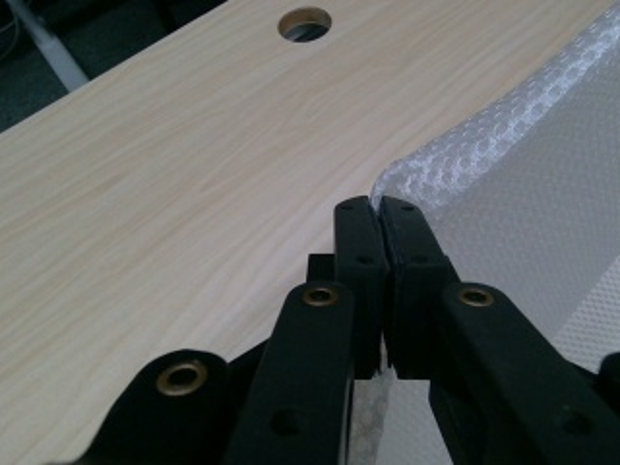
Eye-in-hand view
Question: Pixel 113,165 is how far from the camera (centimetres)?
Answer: about 33.4 centimetres

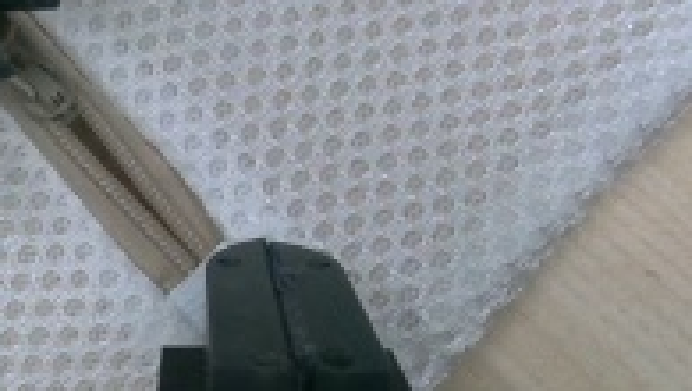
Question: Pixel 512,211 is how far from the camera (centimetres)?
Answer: about 11.4 centimetres

